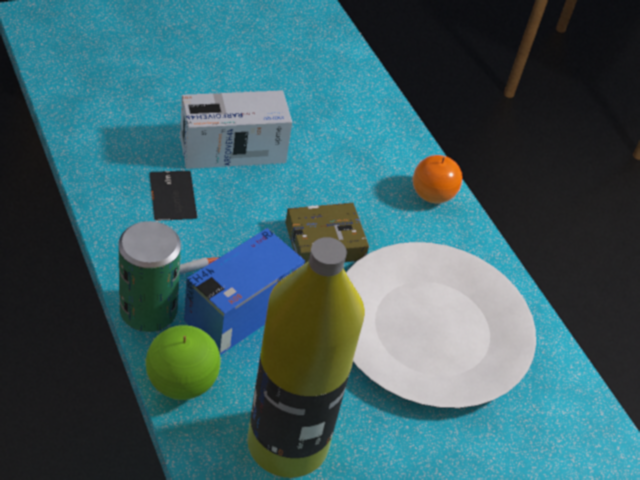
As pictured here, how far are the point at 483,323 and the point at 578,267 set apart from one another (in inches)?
48.95

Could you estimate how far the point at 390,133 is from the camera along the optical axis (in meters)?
1.449

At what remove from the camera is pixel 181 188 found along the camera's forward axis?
4.343 ft

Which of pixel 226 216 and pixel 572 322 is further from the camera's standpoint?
pixel 572 322

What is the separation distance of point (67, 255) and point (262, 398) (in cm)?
133.5

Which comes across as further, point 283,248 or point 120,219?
point 120,219

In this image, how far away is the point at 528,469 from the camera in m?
1.116

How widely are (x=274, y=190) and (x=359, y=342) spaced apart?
26.5 centimetres

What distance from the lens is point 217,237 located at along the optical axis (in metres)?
1.278

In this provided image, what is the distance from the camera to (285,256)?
45.97 inches

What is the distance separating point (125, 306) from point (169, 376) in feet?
0.389

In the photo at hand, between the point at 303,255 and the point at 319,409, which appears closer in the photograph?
the point at 319,409

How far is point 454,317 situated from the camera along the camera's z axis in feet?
4.062

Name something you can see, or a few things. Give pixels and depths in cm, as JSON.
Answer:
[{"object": "plate", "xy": [441, 325], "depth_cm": 122.7}, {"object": "box", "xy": [234, 129], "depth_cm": 131.4}]

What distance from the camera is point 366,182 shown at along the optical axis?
137.8 cm

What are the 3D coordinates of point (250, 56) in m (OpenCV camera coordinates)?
(-0.103, -0.271, 1.522)

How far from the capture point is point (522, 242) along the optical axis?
2.441 m

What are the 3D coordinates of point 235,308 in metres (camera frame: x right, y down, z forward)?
(-0.091, 0.074, 1.115)
